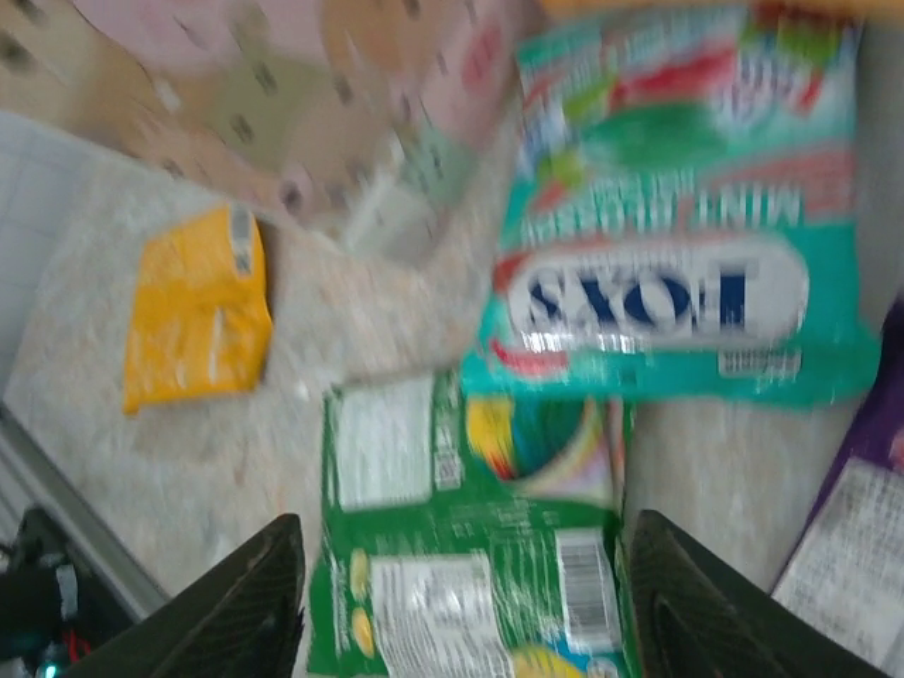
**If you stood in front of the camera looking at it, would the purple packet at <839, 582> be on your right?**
no

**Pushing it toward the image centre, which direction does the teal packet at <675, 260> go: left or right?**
left

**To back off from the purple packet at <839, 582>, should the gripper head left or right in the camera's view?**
left

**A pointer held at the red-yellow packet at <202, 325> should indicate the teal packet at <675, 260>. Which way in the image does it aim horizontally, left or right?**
right

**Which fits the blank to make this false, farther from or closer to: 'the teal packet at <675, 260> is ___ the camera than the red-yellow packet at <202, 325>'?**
farther from

